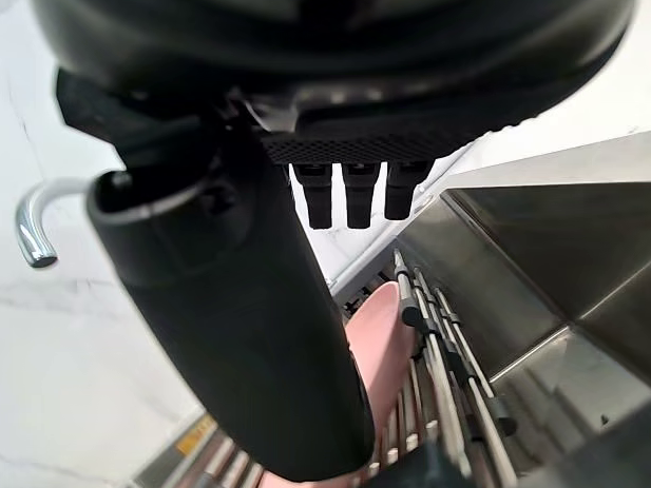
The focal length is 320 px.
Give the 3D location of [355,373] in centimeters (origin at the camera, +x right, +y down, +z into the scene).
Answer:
(0.8, 3.4, 8.3)

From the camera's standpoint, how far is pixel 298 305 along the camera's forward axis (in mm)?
63

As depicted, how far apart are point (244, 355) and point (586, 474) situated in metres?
0.10

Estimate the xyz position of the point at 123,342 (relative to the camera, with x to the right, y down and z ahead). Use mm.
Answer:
(-377, 184, 608)

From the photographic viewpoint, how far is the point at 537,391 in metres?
0.31

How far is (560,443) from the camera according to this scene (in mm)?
252

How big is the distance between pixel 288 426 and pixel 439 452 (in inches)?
1.59

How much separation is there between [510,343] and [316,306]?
0.38 m

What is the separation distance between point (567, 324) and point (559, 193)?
0.29 meters

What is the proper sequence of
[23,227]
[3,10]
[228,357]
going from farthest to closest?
[3,10] > [23,227] > [228,357]

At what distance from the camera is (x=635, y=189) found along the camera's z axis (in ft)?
0.27

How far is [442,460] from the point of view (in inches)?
3.07

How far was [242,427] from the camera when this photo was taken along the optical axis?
0.237ft

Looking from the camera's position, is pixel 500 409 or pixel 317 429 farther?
pixel 500 409

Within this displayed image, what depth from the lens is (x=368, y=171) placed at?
0.13 m

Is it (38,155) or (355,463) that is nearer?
(355,463)

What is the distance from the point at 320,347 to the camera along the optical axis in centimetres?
6.8

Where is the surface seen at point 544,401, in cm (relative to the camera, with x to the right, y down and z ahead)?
(21.0, 15.0, 29.7)

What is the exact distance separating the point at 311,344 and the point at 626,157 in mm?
106

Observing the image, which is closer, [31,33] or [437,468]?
[437,468]

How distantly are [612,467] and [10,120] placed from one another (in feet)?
2.68

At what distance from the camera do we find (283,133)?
0.207 feet

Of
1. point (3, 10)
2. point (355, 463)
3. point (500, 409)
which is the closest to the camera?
point (355, 463)
